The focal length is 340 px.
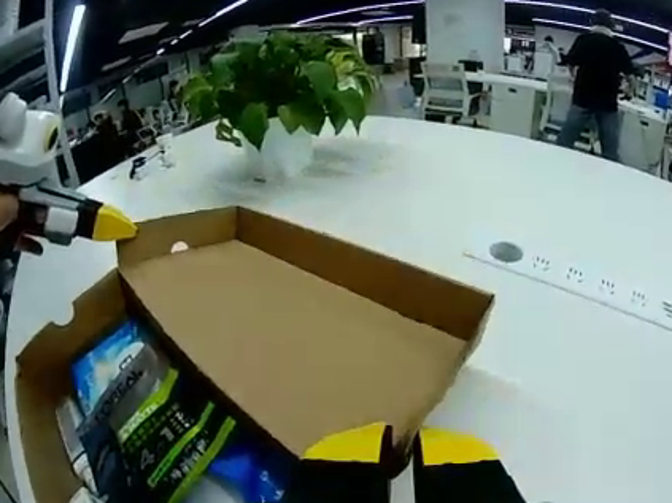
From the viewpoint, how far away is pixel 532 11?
12.590 ft

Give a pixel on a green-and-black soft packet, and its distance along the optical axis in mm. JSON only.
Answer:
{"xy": [162, 437], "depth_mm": 162}

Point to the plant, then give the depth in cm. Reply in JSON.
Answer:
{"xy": [280, 86], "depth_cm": 50.9}

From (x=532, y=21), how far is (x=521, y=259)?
20.018ft

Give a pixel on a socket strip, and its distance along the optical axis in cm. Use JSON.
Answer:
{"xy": [607, 287], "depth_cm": 27.4}

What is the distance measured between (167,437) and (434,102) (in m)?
3.46

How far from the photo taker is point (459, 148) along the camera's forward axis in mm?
697

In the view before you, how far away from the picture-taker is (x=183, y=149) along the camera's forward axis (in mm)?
1163

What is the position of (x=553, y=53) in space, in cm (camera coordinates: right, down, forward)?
(311.9, -321.4, 369.0)

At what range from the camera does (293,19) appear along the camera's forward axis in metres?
5.48

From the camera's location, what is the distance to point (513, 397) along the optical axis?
205 millimetres

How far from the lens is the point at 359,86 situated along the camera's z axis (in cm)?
57.5

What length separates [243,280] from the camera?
0.27 meters

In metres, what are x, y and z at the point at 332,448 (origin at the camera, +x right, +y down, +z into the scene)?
(-0.003, 0.059, 0.089)

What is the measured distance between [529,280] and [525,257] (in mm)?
43

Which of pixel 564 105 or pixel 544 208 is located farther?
pixel 564 105

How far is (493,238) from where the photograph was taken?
14.95 inches

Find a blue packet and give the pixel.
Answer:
(112, 365)

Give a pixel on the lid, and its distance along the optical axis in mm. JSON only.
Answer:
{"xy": [286, 335], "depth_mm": 205}

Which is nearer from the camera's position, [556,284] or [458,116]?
[556,284]

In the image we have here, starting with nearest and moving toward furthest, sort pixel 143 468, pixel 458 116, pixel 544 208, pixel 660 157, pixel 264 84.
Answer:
pixel 143 468 < pixel 544 208 < pixel 264 84 < pixel 660 157 < pixel 458 116

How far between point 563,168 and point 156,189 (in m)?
0.96
